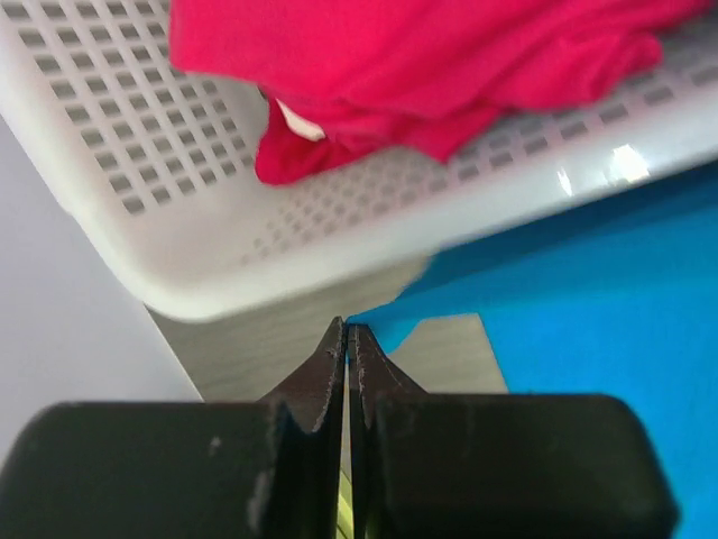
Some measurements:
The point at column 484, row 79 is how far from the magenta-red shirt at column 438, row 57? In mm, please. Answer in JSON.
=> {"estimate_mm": 17}
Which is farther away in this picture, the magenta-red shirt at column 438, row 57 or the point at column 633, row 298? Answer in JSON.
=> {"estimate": "point at column 633, row 298"}
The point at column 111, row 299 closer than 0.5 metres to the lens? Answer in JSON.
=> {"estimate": true}
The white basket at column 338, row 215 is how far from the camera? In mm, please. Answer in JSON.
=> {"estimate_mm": 160}
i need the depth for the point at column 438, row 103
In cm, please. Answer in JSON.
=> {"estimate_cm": 14.7}
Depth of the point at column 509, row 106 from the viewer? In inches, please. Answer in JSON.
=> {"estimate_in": 5.6}
